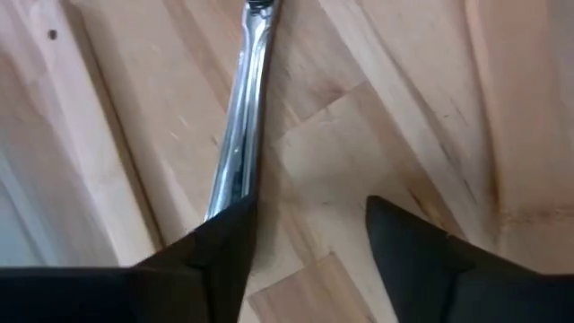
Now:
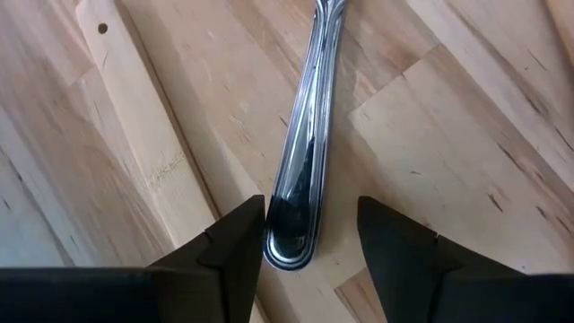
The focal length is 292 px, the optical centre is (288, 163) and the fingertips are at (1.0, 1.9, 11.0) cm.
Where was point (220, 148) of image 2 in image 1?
[158, 159]
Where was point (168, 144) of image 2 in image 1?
[108, 153]
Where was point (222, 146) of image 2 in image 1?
[160, 157]
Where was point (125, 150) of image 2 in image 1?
[72, 151]
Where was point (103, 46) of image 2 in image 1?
[53, 51]
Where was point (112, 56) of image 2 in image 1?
[62, 62]
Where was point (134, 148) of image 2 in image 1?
[79, 152]
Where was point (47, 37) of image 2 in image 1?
[10, 33]
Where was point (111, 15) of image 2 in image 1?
[61, 23]
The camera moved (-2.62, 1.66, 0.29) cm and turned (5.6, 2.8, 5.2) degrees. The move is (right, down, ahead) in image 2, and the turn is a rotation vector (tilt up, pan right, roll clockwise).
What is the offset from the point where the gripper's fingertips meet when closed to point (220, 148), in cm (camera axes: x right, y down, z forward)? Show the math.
In image 1: (158, 159)
Lens distortion: small
Without the rotation = (158, 159) rotated by (-5.6, -2.8, -5.2) degrees = (141, 201)
Disparity in x = 141 − 220 = -79 px
Pixels from centre = 141 − 288 = -147 px
Depth = (focal length × move right − pixels from centre × move ahead) / disparity = (292 × (-2.62) − (-147) × 0.29) / (-79) = (-765.04 − (-42.63)) / (-79) = -722.41 / (-79) = 9.1 cm
Right of the camera = (x − centre x) × depth / focal length = (220 − 288) × 9.1 / 292 = -2.1 cm
Down from the camera = (y − centre y) × depth / focal length = (148 − 163) × 9.1 / 292 = -0.5 cm
From the fingertips = (right, down, depth) − fingertips = (-2.1, -0.5, 9.1) − (1.0, 1.9, 11.0) = (-3.1, -2.4, -1.9) cm
Would the fingertips close on that exact spot? no
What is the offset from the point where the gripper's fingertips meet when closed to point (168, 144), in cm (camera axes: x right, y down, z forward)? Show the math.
In image 1: (108, 153)
Lens distortion: small
Without the rotation = (108, 153) rotated by (-5.6, -2.8, -5.2) degrees = (88, 199)
Disparity in x = 88 − 168 = -80 px
Pixels from centre = 88 − 288 = -200 px
Depth = (focal length × move right − pixels from centre × move ahead) / disparity = (292 × (-2.62) − (-200) × 0.29) / (-80) = (-765.04 − (-58)) / (-80) = -707.04 / (-80) = 8.8 cm
Right of the camera = (x − centre x) × depth / focal length = (168 − 288) × 8.8 / 292 = -3.6 cm
Down from the camera = (y − centre y) × depth / focal length = (144 − 163) × 8.8 / 292 = -0.6 cm
From the fingertips = (right, down, depth) − fingertips = (-3.6, -0.6, 8.8) − (1.0, 1.9, 11.0) = (-4.6, -2.5, -2.2) cm
Would the fingertips close on that exact spot? no
